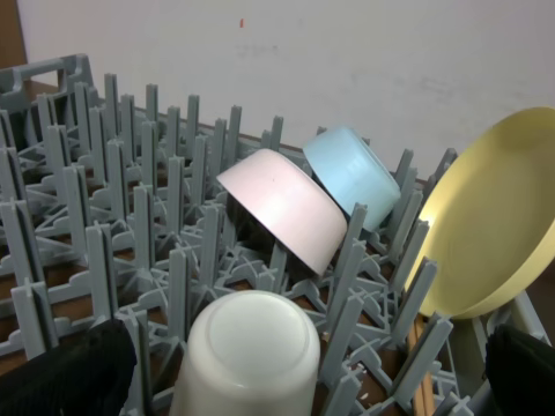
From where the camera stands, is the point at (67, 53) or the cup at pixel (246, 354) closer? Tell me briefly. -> Closer: the cup at pixel (246, 354)
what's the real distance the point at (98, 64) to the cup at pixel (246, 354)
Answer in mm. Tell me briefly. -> Approximately 623 millimeters.
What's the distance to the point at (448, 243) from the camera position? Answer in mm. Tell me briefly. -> It's about 339 millimeters away.
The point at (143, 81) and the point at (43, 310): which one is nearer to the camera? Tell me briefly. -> the point at (43, 310)
